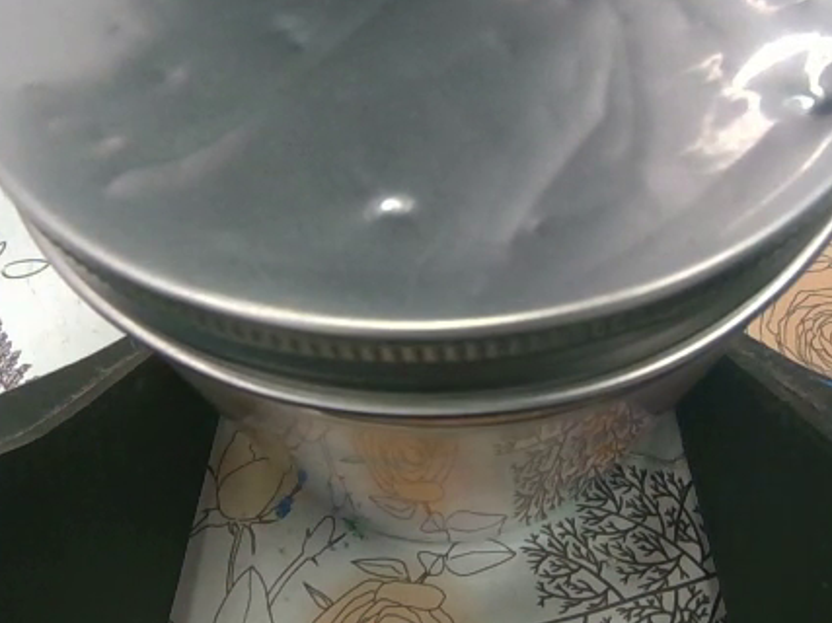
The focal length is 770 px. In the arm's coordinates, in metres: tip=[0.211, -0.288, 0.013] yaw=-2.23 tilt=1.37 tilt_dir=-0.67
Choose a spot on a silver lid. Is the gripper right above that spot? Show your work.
Silver lid: at (431, 49)
Going straight down, the gripper lands at: (447, 323)
Gap right in the picture ≈ -0.002 m
Gap up in the picture ≈ -0.013 m (as if seen from straight overhead; perspective puts the point's pixel above the landing spot)
Picture right, in the arm's axes = (cos(yaw), sin(yaw)) = (cos(-2.23), sin(-2.23)) = (-0.612, -0.790)
Picture up, in the arm's axes = (-sin(yaw), cos(yaw)) = (0.790, -0.612)
Move = gap right × picture right + gap up × picture up = -0.002 × (-0.612, -0.790) + (-0.013) × (0.790, -0.612) = (-0.009, 0.010) m
Goal = tip + move = (0.211, -0.288) + (-0.009, 0.010) = (0.202, -0.278) m
Distance to move = √((-0.009)² + 0.010²) = 0.013 m
Lined up (within 0.02 m)? 0.013 < 0.02, so yes
